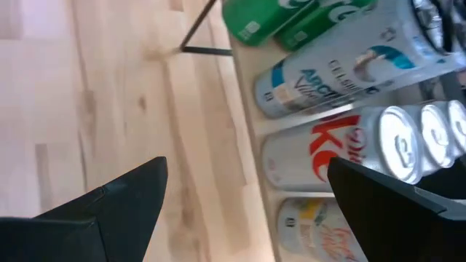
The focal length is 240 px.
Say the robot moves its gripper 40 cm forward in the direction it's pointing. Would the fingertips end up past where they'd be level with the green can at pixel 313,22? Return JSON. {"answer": true}
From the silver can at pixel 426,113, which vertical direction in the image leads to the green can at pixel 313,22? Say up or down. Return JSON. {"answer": "up"}
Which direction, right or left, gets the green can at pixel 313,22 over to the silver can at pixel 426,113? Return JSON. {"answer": "right"}
